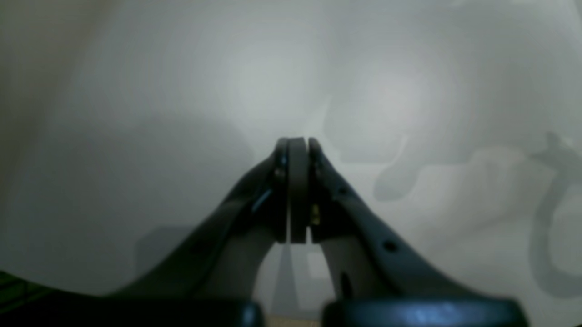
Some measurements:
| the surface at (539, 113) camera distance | 5 in |
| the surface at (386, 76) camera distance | 6 in |
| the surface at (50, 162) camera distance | 6 in |
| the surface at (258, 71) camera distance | 6 in |
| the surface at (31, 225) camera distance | 6 in |
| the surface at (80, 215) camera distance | 6 in |
